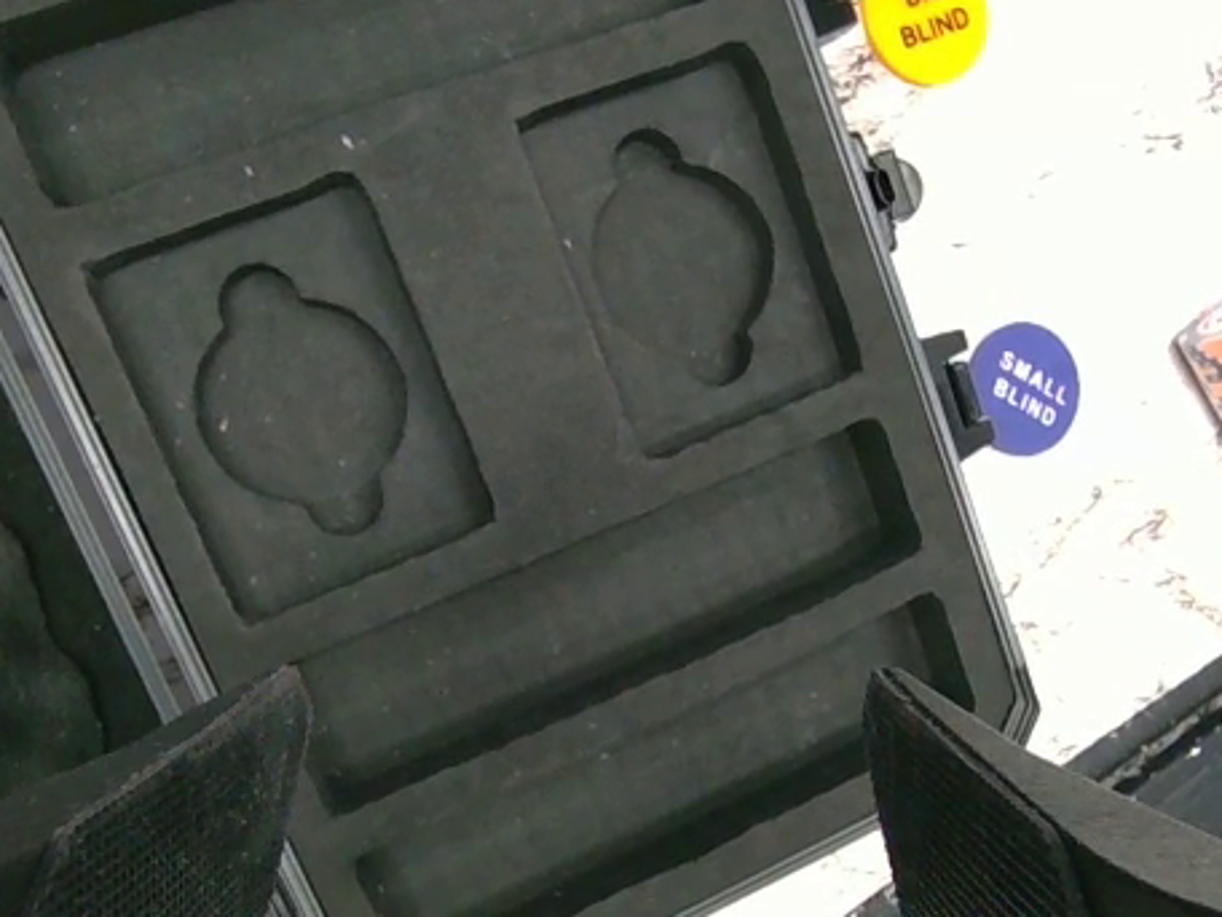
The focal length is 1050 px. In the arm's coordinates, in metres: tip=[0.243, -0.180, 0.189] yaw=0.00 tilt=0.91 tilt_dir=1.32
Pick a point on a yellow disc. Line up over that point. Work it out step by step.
Yellow disc: pixel (923, 1)
Where the gripper would land: (442, 625)
Error right in the picture: about 0.166 m
Error up in the picture: about 0.209 m
Picture right, in the arm's axes = (cos(yaw), sin(yaw)) = (cos(0.00), sin(0.00)) = (1.000, 0.000)
Picture up, in the arm's axes = (-sin(yaw), cos(yaw)) = (0.000, 1.000)
Move = error right * picture right + error up * picture up = 0.166 * (1.000, 0.000) + 0.209 * (0.000, 1.000) = (0.166, 0.209) m
Target = tip + move = (0.243, -0.180) + (0.166, 0.209) = (0.409, 0.029) m
Distance to move = sqrt(0.166^2 + 0.209^2) = 0.267 m
Lined up before the move (within 0.02 m)? 0.267 >= 0.02, so no
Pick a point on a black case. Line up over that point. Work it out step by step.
Black case: pixel (416, 261)
Where the gripper would land: (442, 625)
Error right in the picture: about -0.010 m
Error up in the picture: about 0.090 m
Picture right, in the arm's axes = (cos(yaw), sin(yaw)) = (cos(0.00), sin(0.00)) = (1.000, 0.000)
Picture up, in the arm's axes = (-sin(yaw), cos(yaw)) = (0.000, 1.000)
Move = error right * picture right + error up * picture up = -0.010 * (1.000, 0.000) + 0.090 * (0.000, 1.000) = (-0.010, 0.090) m
Target = tip + move = (0.243, -0.180) + (-0.010, 0.090) = (0.233, -0.090) m
Distance to move = sqrt((-0.010)^2 + 0.090^2) = 0.091 m
Lined up before the move (within 0.02 m)? 0.091 >= 0.02, so no
